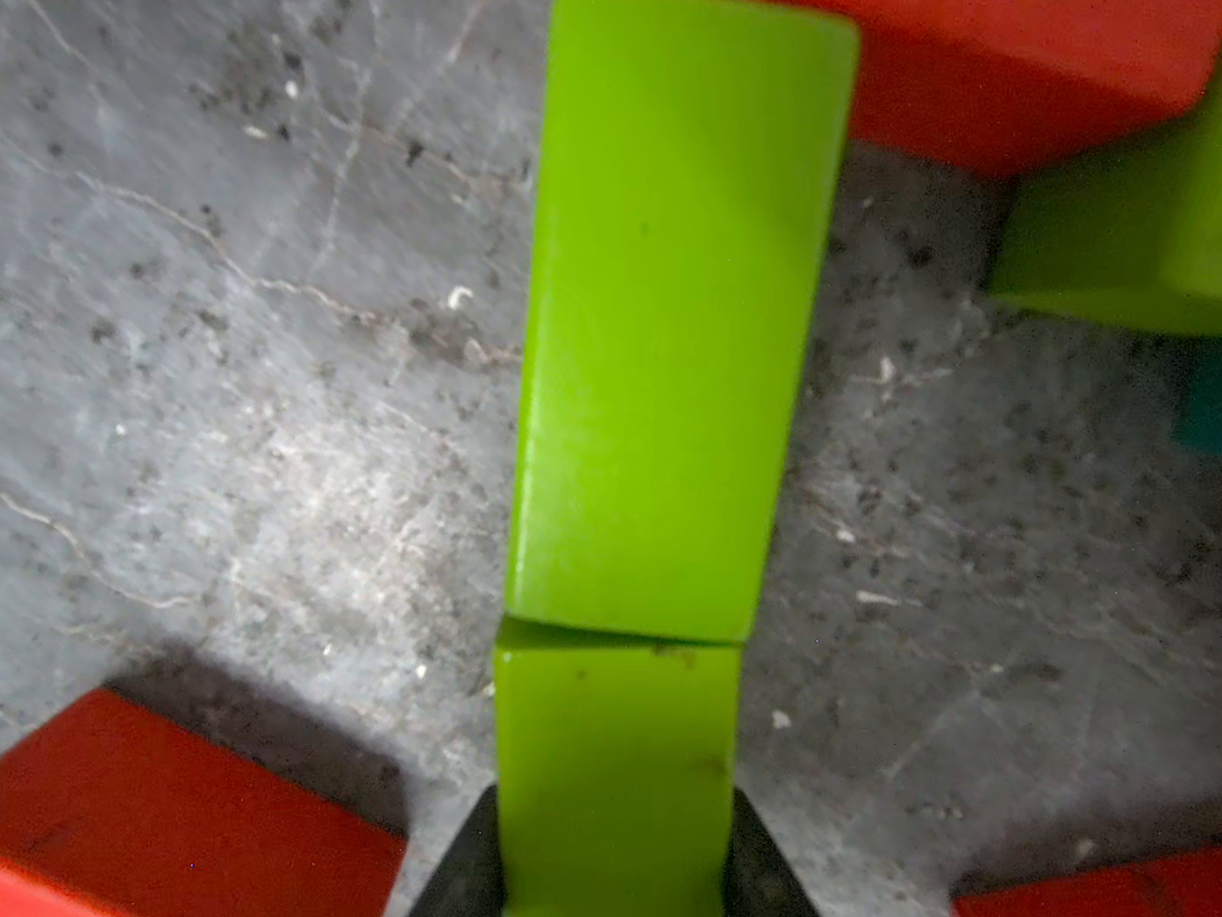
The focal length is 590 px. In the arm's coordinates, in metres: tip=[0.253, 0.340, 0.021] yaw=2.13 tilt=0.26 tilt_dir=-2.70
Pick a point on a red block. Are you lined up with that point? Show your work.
Red block: pixel (122, 867)
Where the gripper would land: (628, 812)
Gap right in the image ≈ -0.070 m
Gap up in the image ≈ 0.003 m
Image right, in the arm's axes = (cos(yaw), sin(yaw)) = (cos(2.13), sin(2.13)) = (-0.531, 0.848)
Image up, in the arm's axes = (-sin(yaw), cos(yaw)) = (-0.848, -0.531)
Move = gap right × image right + gap up × image up = -0.070 × (-0.531, 0.848) + 0.003 × (-0.848, -0.531) = (0.035, -0.061) m
Target = tip + move = (0.253, 0.340) + (0.035, -0.061) = (0.288, 0.279) m
Distance to move = √(0.035² + (-0.061)²) = 0.070 m
Lined up (within 0.02 m)? 0.070 ≥ 0.02, so no
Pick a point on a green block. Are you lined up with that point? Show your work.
Green block: pixel (695, 85)
Where the gripper would land: (628, 812)
Gap right in the image ≈ 0.004 m
Gap up in the image ≈ 0.092 m
Image right, in the arm's axes = (cos(yaw), sin(yaw)) = (cos(2.13), sin(2.13)) = (-0.531, 0.848)
Image up, in the arm's axes = (-sin(yaw), cos(yaw)) = (-0.848, -0.531)
Move = gap right × image right + gap up × image up = 0.004 × (-0.531, 0.848) + 0.092 × (-0.848, -0.531) = (-0.080, -0.045) m
Target = tip + move = (0.253, 0.340) + (-0.080, -0.045) = (0.173, 0.295) m
Distance to move = √((-0.080)² + (-0.045)²) = 0.092 m
Lined up (within 0.02 m)? 0.092 ≥ 0.02, so no
